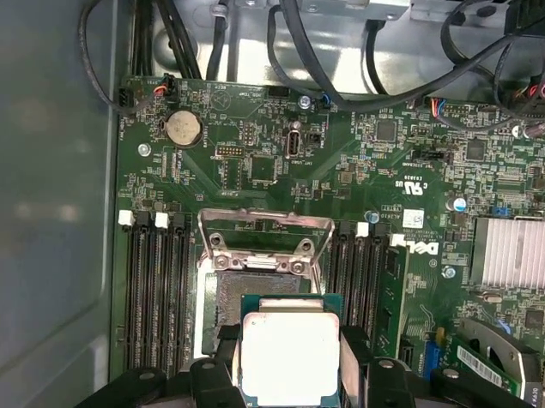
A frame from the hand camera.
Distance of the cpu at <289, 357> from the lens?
14.3 cm
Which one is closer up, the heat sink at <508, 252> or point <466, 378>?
point <466, 378>
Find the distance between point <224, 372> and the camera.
10.0 cm
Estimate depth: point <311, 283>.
21.3 cm
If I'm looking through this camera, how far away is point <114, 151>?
20.5 cm
